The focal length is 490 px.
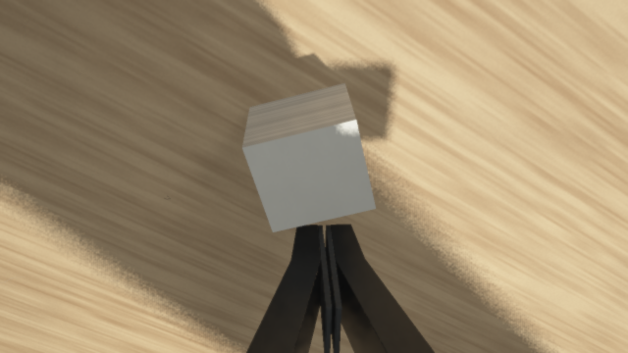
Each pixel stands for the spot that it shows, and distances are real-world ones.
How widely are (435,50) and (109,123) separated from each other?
104 millimetres

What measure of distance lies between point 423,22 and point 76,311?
0.168m

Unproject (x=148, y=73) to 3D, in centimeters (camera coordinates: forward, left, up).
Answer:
(14.7, 5.0, 3.1)

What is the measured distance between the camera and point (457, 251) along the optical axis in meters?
0.186

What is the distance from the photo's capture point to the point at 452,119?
0.159 meters

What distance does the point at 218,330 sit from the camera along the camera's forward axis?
0.201 metres

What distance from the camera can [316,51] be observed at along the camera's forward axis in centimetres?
14.6

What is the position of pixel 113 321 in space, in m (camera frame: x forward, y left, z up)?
(0.196, 0.081, -0.058)

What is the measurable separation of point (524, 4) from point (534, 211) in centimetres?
7.5

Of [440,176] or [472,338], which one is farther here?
[472,338]

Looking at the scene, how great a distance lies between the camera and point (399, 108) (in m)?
0.156

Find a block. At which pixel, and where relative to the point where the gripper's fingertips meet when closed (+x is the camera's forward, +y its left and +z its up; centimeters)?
[307,158], offset (-2.7, 0.5, 2.8)

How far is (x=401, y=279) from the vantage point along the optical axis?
7.57 inches

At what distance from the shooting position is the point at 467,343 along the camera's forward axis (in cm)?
21.2

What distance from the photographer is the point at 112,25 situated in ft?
0.457

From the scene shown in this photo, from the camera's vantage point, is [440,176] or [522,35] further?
[440,176]

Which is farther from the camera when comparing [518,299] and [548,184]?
[518,299]

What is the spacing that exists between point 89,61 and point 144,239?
0.217 ft
